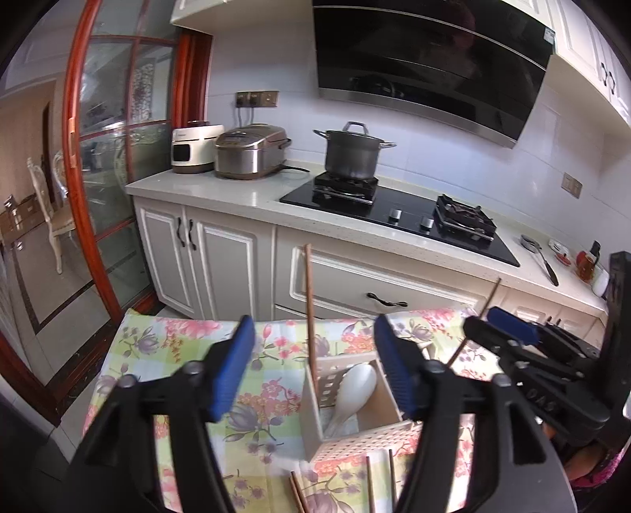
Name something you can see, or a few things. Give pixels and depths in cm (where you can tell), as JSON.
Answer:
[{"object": "brown chopstick", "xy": [310, 311]}, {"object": "white utensil holder", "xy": [355, 430]}, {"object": "white spoon", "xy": [349, 390], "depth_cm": 21.8}, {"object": "floral tablecloth", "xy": [177, 343], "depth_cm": 35.9}]

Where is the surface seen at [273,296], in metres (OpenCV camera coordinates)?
(-0.145, 0.129, 0.858)

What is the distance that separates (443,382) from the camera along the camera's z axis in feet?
0.231

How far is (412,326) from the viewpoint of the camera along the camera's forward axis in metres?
0.466

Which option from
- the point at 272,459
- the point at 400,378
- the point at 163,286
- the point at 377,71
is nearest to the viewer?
the point at 400,378

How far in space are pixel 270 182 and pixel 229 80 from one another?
0.774 m

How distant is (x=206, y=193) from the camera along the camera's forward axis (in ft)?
2.471

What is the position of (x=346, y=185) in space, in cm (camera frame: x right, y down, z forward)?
(11.0, -25.0, 79.3)

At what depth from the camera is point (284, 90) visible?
0.994m

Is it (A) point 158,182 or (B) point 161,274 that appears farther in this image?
(B) point 161,274

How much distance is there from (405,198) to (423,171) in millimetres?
226

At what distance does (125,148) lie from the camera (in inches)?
34.15

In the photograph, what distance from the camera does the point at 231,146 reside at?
819 mm

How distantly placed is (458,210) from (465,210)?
2.02 inches

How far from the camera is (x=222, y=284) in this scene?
92.7cm

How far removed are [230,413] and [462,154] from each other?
1.226 m

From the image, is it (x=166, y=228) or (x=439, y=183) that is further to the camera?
(x=439, y=183)

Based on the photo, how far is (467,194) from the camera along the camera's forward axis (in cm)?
97.4
